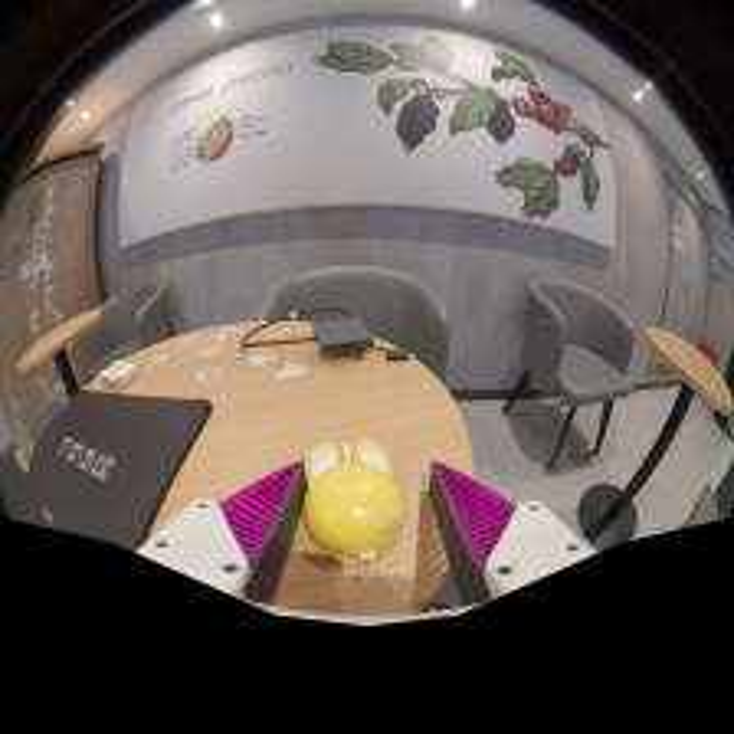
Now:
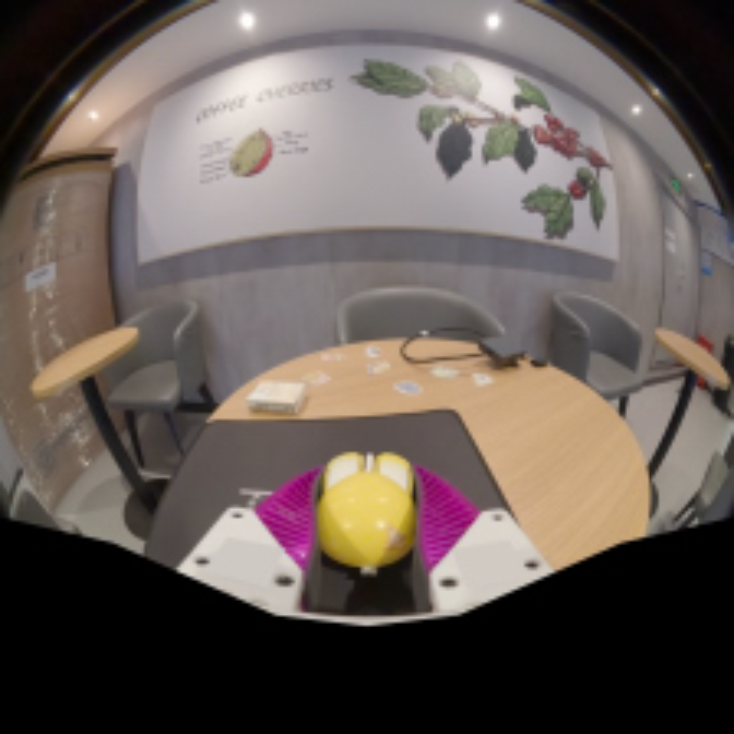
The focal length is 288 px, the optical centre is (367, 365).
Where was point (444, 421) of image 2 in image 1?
[190, 411]
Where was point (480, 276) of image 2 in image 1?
[445, 256]
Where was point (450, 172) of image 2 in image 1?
[411, 145]
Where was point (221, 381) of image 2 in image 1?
hidden
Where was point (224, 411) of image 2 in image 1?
[92, 384]
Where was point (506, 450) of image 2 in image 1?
[217, 458]
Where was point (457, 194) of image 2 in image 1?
[418, 169]
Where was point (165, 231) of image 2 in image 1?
[141, 216]
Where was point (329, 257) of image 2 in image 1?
[284, 236]
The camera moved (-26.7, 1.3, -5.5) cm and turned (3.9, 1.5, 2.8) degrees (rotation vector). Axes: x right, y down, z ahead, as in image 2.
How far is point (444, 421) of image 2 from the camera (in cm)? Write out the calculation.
Same point in image 1: (190, 411)
Lens distortion: too large to triangulate
Depth by eye ≈ 30.0 cm
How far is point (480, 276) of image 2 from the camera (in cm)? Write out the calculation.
Same point in image 1: (445, 256)
Lens distortion: too large to triangulate
Depth by eye ≈ 133.9 cm
